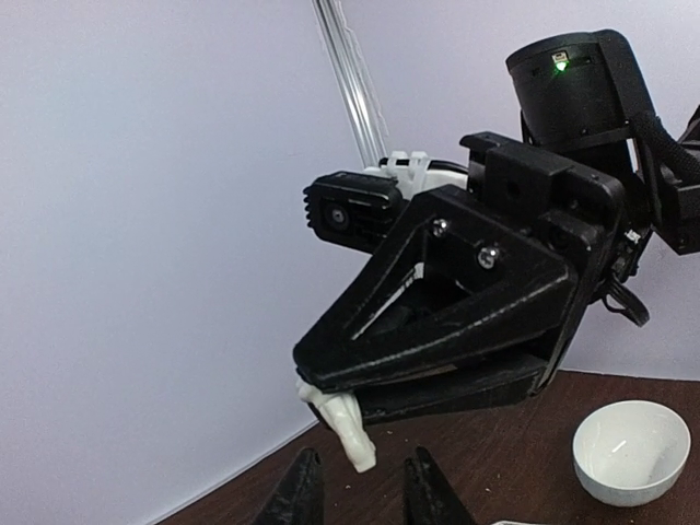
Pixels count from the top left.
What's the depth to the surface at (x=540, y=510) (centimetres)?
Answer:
Close to 28.4 centimetres.
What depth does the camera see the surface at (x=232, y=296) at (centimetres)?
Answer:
About 52.9 centimetres from the camera.
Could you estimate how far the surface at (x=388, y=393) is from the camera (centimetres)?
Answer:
Somewhere near 10.8 centimetres.
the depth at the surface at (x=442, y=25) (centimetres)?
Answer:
50.8 centimetres or so.
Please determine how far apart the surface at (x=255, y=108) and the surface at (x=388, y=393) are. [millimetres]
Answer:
Approximately 582 millimetres.
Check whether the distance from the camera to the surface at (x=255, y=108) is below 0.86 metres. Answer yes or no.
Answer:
yes
